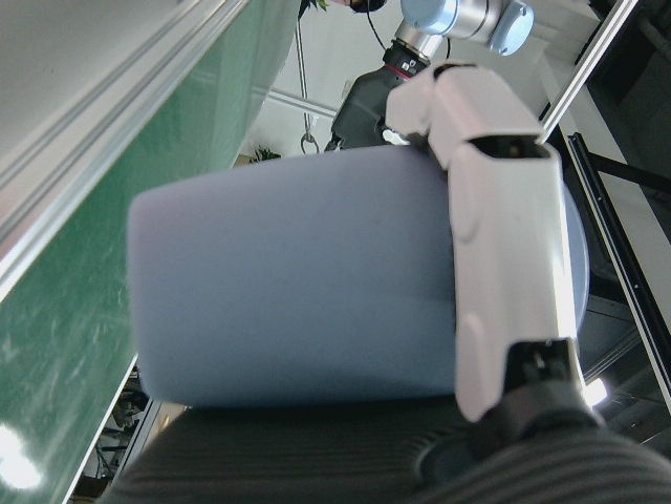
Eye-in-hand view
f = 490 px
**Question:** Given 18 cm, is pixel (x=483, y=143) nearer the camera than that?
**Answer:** Yep

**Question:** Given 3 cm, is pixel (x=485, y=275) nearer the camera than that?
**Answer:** Nope

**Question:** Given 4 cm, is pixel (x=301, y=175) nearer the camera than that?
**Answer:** Nope

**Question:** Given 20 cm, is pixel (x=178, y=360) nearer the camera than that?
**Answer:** Yep

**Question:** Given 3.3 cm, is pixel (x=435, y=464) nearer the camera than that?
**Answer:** Nope

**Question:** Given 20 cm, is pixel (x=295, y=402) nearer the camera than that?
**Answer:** Yep

